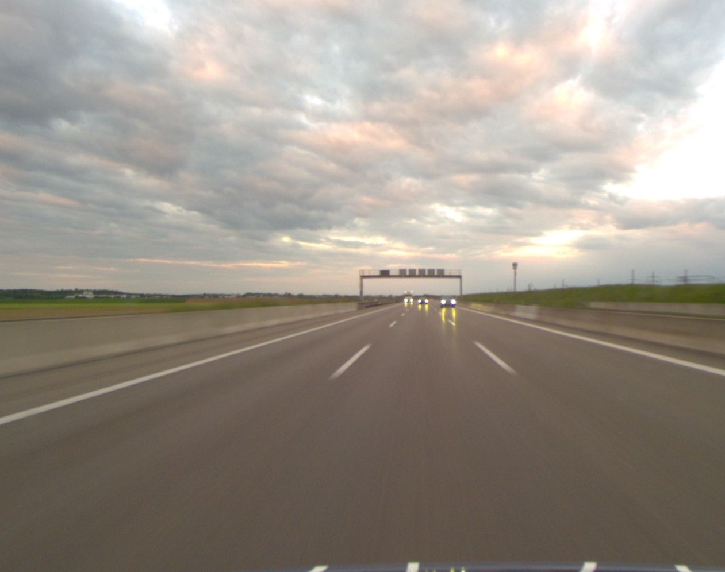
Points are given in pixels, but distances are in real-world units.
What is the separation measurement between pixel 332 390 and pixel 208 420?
245 cm

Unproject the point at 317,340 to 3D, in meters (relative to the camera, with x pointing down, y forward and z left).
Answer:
(2.17, 20.69, 1.65)

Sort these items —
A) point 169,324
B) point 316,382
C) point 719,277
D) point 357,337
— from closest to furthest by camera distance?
point 316,382
point 169,324
point 357,337
point 719,277

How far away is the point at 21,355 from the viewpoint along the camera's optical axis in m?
12.9

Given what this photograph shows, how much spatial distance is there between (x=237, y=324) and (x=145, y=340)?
28.2 feet

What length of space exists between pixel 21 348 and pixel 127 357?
4018mm

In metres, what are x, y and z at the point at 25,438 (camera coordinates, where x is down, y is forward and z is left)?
(1.94, 7.06, 4.23)

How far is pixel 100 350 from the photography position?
15.7 meters

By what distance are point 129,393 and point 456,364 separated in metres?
6.78

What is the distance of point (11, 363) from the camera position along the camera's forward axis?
1252 cm

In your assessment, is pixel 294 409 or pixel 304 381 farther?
pixel 304 381

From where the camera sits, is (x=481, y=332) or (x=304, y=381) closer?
(x=304, y=381)

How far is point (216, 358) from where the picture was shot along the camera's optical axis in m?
15.8

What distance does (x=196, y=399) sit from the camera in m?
9.16

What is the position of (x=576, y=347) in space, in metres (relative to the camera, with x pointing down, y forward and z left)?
(1.77, 14.57, -6.26)

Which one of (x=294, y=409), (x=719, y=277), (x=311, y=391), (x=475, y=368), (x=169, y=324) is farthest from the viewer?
(x=719, y=277)

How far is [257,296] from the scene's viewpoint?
41910mm

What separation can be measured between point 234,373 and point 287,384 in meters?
2.45

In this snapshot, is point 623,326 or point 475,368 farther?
point 623,326

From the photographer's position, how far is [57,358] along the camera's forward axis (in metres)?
14.0

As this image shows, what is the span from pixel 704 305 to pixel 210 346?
1675 inches

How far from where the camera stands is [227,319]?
83.7ft

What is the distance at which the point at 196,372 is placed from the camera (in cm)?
1262
